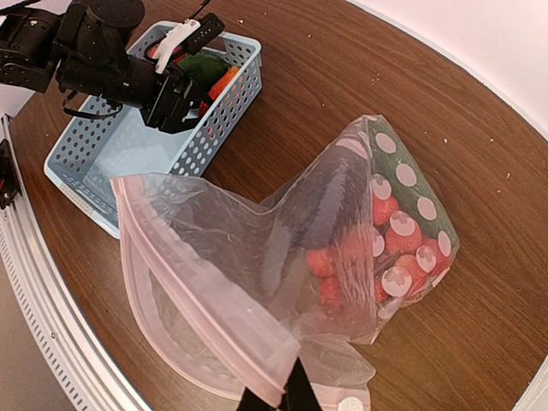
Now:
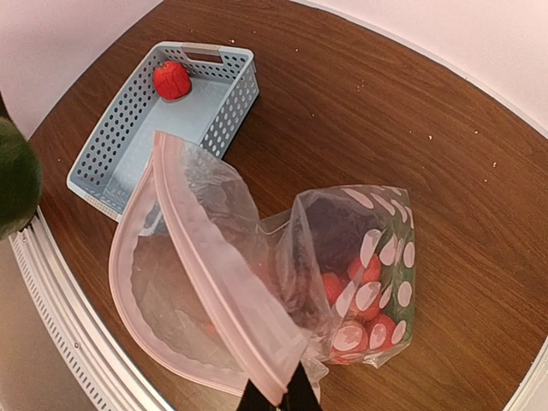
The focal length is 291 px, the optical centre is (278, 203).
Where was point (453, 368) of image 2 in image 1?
[451, 386]
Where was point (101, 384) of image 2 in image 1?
[78, 379]
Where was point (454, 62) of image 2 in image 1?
[472, 66]
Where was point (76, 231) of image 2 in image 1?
[59, 212]
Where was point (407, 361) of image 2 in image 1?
[405, 377]
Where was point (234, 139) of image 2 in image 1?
[235, 127]
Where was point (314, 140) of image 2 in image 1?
[323, 133]
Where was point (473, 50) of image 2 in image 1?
[494, 54]
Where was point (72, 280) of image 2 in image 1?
[52, 265]
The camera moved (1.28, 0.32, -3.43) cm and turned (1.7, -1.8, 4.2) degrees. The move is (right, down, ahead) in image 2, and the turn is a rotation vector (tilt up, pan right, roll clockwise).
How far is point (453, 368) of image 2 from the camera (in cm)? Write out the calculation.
Match in image 1: (451, 386)
Lens distortion: too large to triangulate
Depth by eye ≈ 28.3 cm
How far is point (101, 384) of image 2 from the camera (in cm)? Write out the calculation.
Match in image 1: (78, 379)
Lens distortion: too large to triangulate
Depth by eye ≈ 34.0 cm
